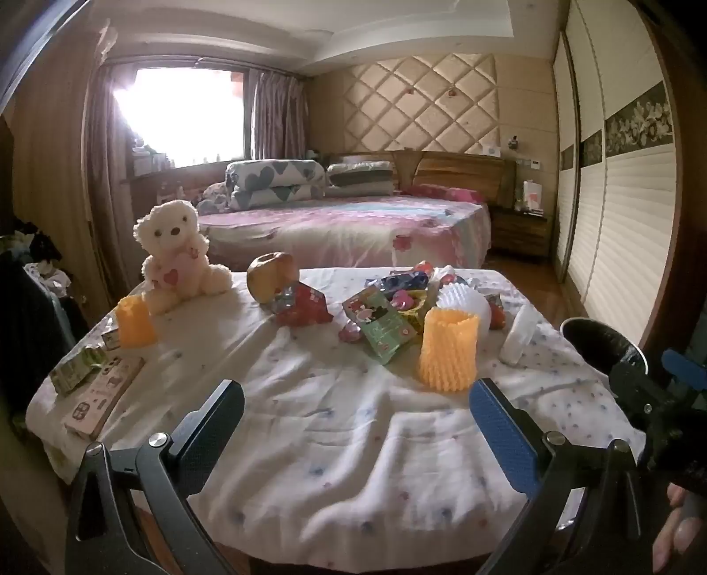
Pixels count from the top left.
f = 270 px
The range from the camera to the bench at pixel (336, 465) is 16.2 cm.
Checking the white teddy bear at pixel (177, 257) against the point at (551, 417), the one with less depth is the point at (551, 417).
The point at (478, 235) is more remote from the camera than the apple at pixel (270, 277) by 105.3 cm.
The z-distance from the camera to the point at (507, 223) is 217.6 cm.
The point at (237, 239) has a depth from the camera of 120.3 cm.
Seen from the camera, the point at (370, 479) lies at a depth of 14.9 cm.
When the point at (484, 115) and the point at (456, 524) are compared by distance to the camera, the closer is the point at (456, 524).
